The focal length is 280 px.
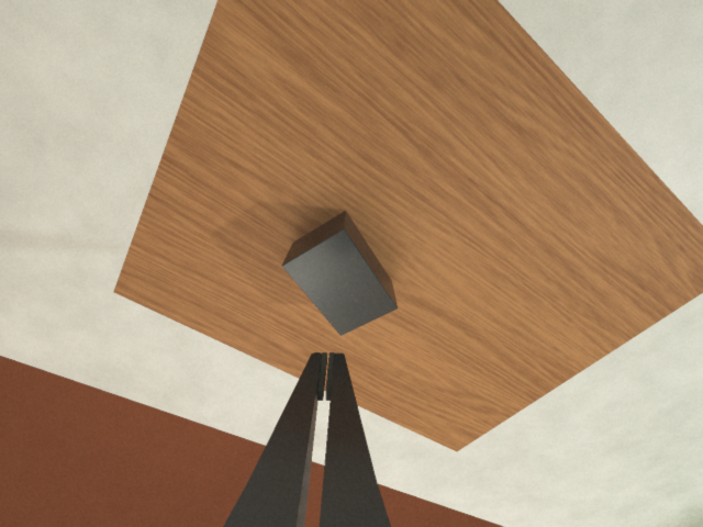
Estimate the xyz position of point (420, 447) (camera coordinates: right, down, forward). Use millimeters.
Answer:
(84, 226, 345)

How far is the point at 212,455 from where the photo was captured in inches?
69.52

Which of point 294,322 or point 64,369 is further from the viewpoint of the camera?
point 64,369

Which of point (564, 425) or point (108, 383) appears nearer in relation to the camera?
point (108, 383)

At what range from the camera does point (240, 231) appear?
21.5 cm

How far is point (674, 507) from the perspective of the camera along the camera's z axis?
409 millimetres

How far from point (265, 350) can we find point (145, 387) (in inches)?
5.73

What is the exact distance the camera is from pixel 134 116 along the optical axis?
17.9 cm

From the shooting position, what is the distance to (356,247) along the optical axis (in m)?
0.178

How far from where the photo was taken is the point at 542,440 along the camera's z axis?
336 millimetres

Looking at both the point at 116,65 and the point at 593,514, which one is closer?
the point at 116,65

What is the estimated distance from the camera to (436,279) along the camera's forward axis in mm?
233

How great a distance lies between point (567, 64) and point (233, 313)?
0.971 ft

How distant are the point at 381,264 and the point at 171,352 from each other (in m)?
0.224

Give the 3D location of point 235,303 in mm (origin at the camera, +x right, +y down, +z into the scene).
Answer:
(-102, 35, 246)

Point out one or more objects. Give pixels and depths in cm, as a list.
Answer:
- block (341, 275): 18.7 cm

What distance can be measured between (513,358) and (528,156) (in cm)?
18.9

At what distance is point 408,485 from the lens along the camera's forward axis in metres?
0.387
